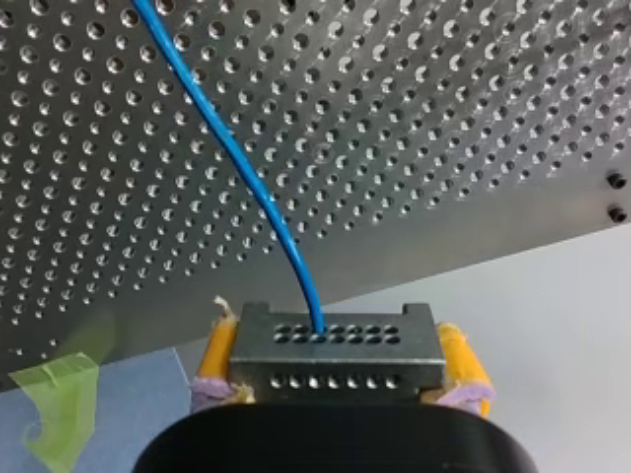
Need depth of pixel (470, 34) from the camera. In m, please. Format: JSON Answer: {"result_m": 0.330}
Please tell me the depth of pixel (282, 36) as seen from the camera. In m, please. Format: JSON Answer: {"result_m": 0.327}
Checking: how far is pixel (338, 101) from my camera right now in m? Format: JSON Answer: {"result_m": 0.351}
Camera-to-pixel (178, 164) range in m? Format: JSON Answer: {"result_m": 0.373}
Which of the two, pixel (620, 330) or pixel (330, 211), is further from the camera? Format: JSON Answer: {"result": "pixel (620, 330)"}
Camera-to-pixel (269, 93) range in m? Format: JSON Answer: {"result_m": 0.346}
How far is pixel (330, 211) away from pixel (338, 101) in m? Format: JSON Answer: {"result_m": 0.080}
